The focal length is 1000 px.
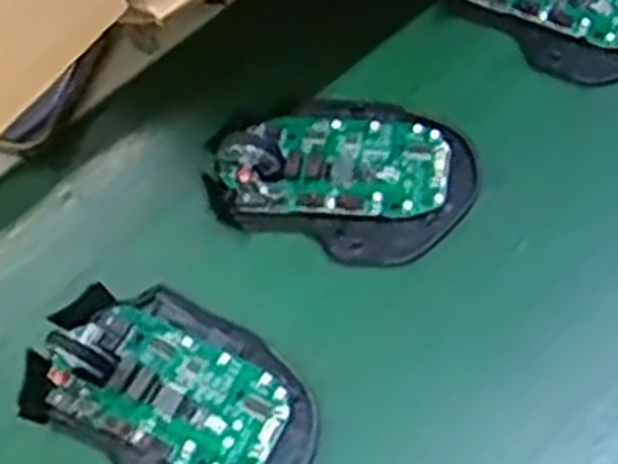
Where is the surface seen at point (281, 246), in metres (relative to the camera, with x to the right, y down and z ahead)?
(-0.011, 0.006, 0.438)

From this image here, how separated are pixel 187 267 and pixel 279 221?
0.043m

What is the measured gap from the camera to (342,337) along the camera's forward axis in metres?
0.416

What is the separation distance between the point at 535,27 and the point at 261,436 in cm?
21.5

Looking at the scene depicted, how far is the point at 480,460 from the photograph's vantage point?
38.8 centimetres

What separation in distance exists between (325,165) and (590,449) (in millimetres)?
160

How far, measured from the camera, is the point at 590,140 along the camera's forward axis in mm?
432

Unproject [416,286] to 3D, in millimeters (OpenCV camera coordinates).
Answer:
(45, 22, 418)

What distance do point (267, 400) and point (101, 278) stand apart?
93 mm

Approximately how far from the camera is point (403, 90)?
44.5cm

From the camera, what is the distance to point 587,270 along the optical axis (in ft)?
1.342

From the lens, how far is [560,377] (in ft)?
1.286

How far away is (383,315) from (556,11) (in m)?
0.161

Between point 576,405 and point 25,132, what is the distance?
0.267 metres

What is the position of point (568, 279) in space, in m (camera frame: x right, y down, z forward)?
(0.107, 0.020, 0.407)

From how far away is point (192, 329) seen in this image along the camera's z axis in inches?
16.66

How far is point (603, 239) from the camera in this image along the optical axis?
41.5 cm

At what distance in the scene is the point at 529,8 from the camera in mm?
447
